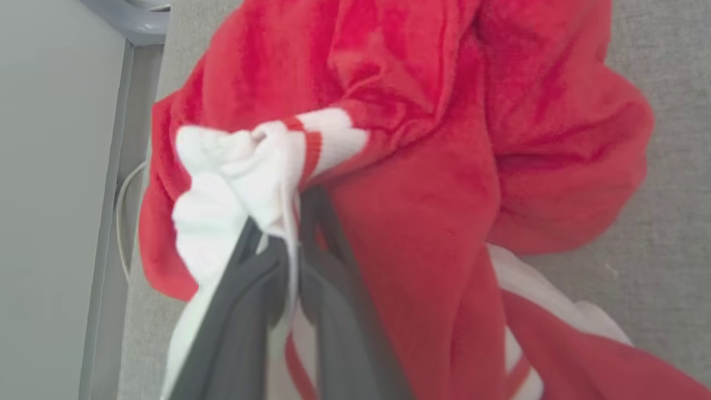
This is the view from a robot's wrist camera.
Input: Does the spot at pixel (524, 189) lie beyond 10cm of the camera?
Output: Yes
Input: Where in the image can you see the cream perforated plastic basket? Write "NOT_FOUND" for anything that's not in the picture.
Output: NOT_FOUND
Input: I'd like to know the distance between the spot at pixel (672, 136) and the garment located at (452, 84). A rough figure will do. Write "NOT_FOUND" for anything that's not in the picture.
Output: 10cm
